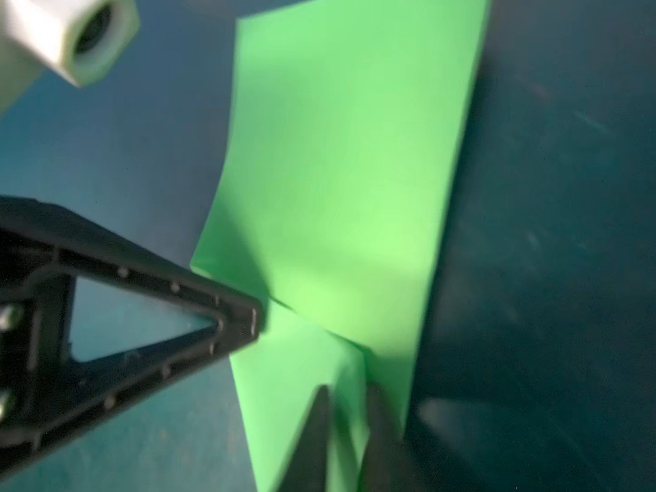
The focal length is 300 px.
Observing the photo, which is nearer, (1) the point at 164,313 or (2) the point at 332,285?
(2) the point at 332,285

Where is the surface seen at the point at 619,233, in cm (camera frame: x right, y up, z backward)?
(7.3, 0.3, -7.2)

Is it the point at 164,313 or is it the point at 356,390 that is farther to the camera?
the point at 164,313

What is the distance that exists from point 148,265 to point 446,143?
98 mm

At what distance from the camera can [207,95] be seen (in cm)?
14.9

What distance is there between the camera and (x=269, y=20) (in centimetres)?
12.8

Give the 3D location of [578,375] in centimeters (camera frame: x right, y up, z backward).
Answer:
(6.4, -3.1, -7.5)

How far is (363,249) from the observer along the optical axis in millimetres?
104

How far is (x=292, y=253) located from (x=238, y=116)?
0.07m

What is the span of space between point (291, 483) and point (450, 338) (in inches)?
2.16

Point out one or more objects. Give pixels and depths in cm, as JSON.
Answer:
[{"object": "raised paper", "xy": [342, 165], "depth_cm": 10.7}]

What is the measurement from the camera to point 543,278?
8.0cm

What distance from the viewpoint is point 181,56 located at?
162mm

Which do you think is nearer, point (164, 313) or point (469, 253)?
point (469, 253)

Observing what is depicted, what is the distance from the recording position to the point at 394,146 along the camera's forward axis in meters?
0.10

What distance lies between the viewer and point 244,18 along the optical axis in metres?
0.14

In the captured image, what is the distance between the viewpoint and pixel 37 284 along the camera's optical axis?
84 mm

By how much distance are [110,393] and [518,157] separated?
13.5 centimetres
